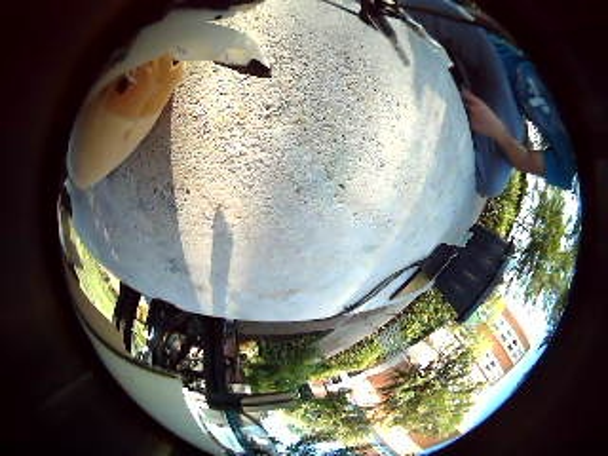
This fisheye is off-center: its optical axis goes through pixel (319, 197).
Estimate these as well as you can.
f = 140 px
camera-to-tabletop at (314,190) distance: 5 inches
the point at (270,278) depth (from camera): 7 inches
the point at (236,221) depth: 5 inches
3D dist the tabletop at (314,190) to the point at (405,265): 12 inches
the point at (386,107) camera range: 4 inches
